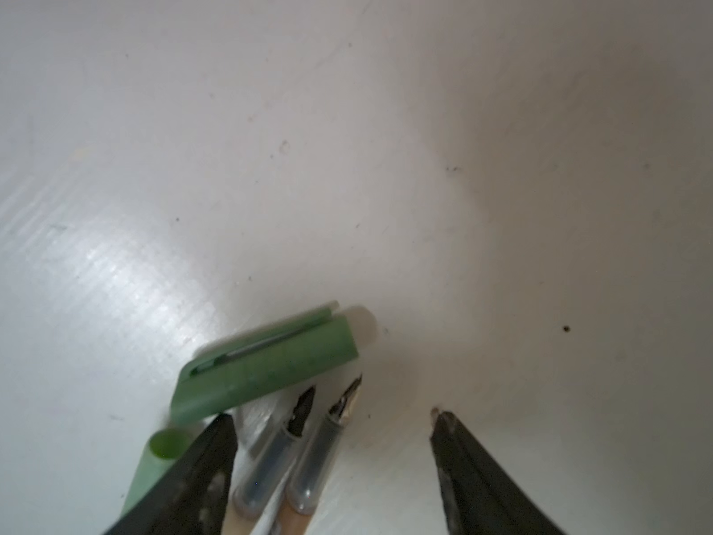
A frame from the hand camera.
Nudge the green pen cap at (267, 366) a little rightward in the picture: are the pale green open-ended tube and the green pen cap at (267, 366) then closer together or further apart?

Further apart

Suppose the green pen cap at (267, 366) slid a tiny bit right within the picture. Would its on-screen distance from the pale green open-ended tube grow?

Yes

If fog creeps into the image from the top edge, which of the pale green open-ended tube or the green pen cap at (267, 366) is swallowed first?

The green pen cap

